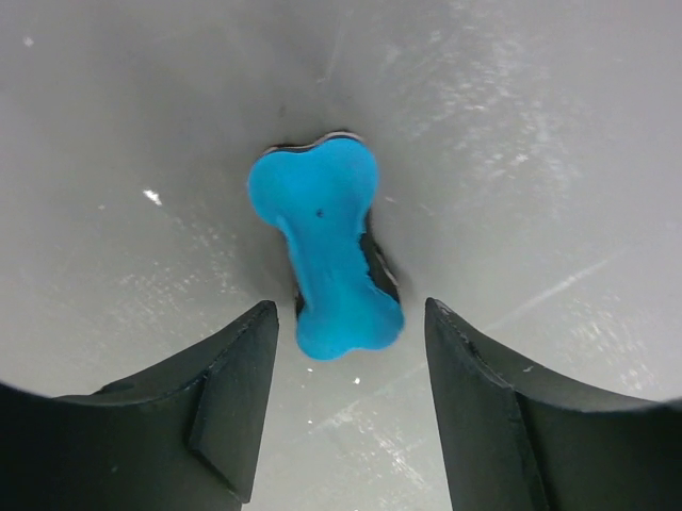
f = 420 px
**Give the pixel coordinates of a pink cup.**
This photo doesn't show any pink cup.

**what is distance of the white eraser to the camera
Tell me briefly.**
I'd need a view that shows the white eraser, and this one doesn't.

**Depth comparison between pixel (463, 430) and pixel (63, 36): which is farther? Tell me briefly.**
Looks like pixel (63, 36).

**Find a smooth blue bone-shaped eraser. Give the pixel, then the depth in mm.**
(326, 245), 126 mm

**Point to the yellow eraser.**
I can't see the yellow eraser here.

